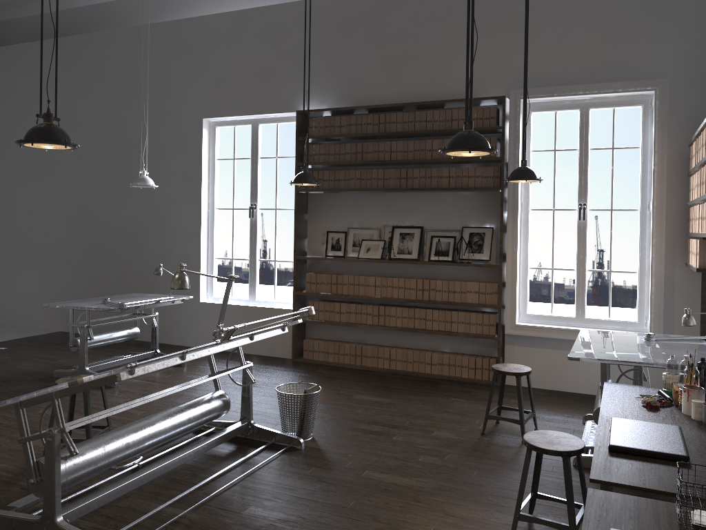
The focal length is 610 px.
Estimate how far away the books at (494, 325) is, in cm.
650.4
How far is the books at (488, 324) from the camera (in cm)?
653.7
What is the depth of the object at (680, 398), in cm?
330.3
